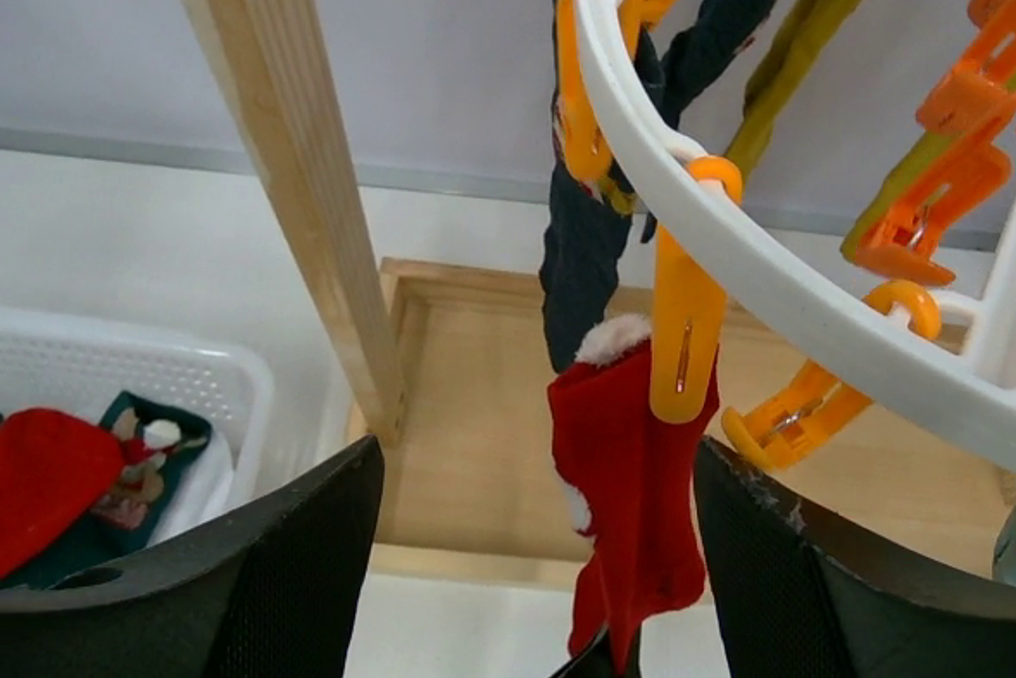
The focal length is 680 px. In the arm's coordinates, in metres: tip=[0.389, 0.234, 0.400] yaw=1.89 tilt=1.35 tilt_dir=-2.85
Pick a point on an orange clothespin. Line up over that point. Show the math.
Orange clothespin: pixel (811, 411)
Going straight down, the gripper lands at: (492, 622)
Gap right in the picture: about 0.055 m
Gap up in the picture: about 0.003 m
Picture right, in the arm's axes = (cos(yaw), sin(yaw)) = (cos(1.89), sin(1.89)) = (-0.314, 0.949)
Picture up, in the arm's axes = (-sin(yaw), cos(yaw)) = (-0.949, -0.314)
Move = gap right * picture right + gap up * picture up = 0.055 * (-0.314, 0.949) + 0.003 * (-0.949, -0.314) = (-0.020, 0.051) m
New position = tip + move = (0.389, 0.234) + (-0.020, 0.051) = (0.369, 0.285) m
Length of the move = sqrt((-0.020)^2 + 0.051^2) = 0.055 m
Lined up already (within 0.02 m)? 0.055 >= 0.02, so no
